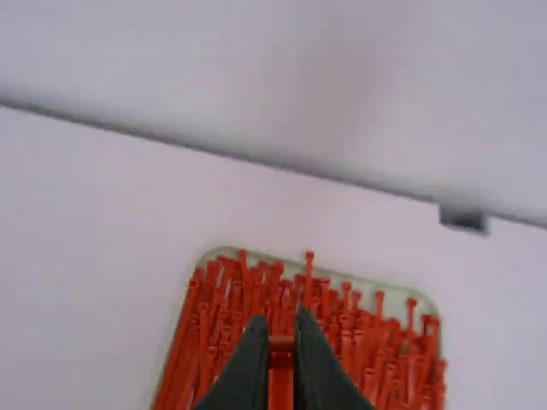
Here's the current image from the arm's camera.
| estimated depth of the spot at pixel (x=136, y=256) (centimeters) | 34.4 |
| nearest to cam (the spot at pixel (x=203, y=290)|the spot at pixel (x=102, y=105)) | spot at pixel (x=203, y=290) |
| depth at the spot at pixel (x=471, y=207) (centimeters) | 44.8 |
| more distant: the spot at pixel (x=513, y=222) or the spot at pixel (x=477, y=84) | spot at pixel (x=513, y=222) |
